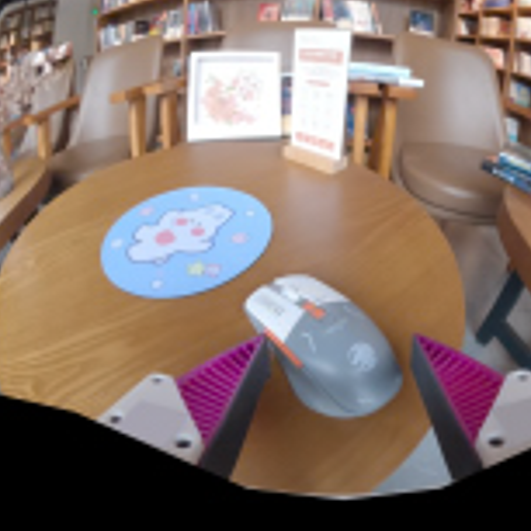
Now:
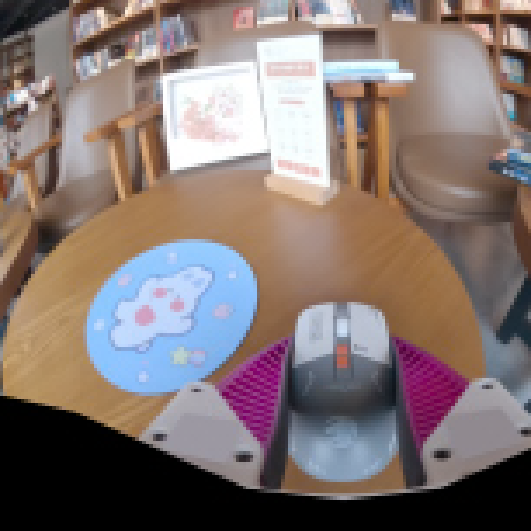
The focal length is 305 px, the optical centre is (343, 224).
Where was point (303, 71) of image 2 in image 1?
[332, 58]
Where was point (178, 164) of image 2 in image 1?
[195, 136]
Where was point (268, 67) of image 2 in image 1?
[301, 52]
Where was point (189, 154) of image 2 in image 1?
[206, 128]
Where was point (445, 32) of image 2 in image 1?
[458, 50]
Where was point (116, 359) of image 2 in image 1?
[131, 270]
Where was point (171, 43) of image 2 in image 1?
[196, 27]
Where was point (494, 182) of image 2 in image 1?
[484, 184]
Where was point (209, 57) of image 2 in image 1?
[237, 42]
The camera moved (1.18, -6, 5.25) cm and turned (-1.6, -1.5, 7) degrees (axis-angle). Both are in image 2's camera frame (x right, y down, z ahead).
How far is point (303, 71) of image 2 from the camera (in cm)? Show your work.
In image 1: (332, 58)
Lens distortion: too large to triangulate
Depth ≈ 32.4 cm
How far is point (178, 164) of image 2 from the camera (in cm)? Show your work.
In image 1: (195, 136)
Lens distortion: too large to triangulate
Depth ≈ 73.5 cm
